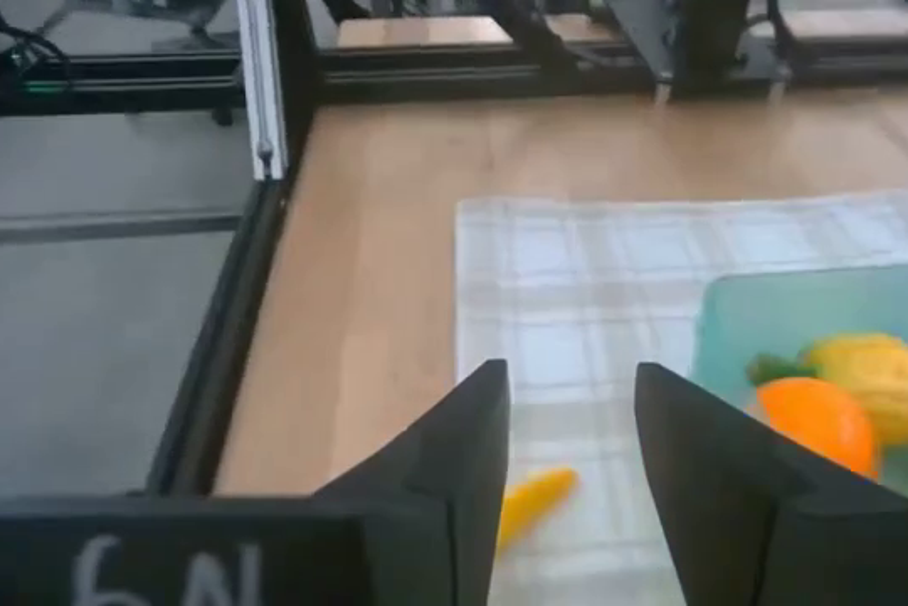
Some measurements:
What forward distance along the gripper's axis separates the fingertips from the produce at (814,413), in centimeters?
It's 8.2 cm.
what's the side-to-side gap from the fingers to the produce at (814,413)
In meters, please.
0.099 m to the right to line up with the produce at (814,413).
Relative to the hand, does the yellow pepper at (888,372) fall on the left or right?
I'd say right.
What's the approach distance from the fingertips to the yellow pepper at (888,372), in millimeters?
About 107 mm.
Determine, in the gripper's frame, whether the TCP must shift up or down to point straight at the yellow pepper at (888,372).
For pointing at the yellow pepper at (888,372), the required vertical shift in gripper coordinates is down.
